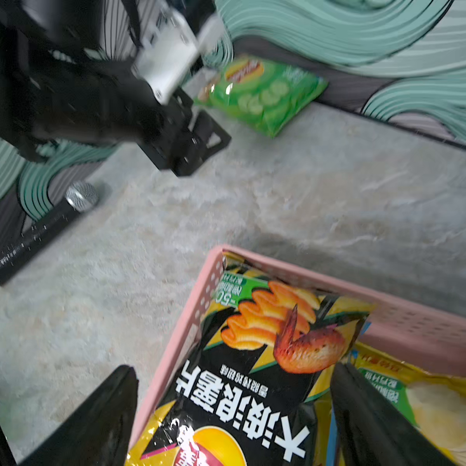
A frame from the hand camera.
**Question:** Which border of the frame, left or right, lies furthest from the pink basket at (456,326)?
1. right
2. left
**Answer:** 2. left

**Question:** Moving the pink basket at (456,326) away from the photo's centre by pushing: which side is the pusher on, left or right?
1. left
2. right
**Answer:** 1. left

